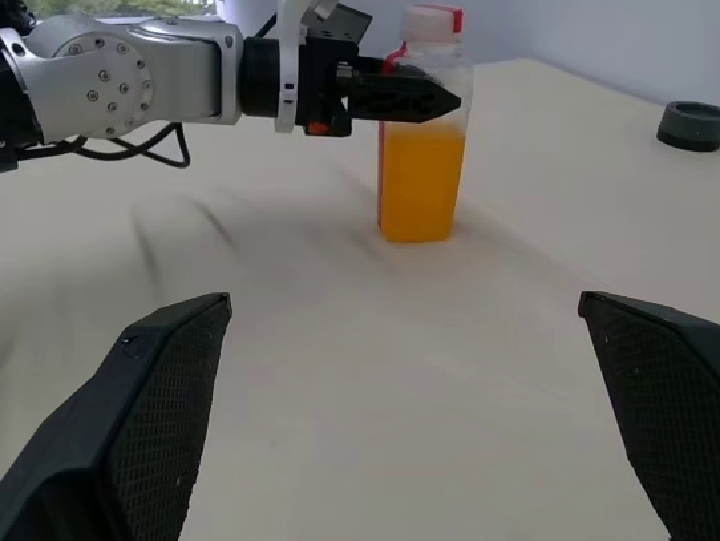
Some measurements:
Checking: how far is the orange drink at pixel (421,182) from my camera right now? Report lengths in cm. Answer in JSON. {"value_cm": 36}
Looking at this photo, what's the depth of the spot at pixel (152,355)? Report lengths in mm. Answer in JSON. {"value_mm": 70}
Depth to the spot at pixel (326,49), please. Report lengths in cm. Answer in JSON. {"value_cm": 30}
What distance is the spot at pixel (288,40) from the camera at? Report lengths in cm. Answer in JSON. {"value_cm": 29}
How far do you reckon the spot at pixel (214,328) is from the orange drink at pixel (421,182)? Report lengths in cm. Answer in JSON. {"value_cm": 28}
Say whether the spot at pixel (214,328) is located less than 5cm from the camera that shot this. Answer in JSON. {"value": false}
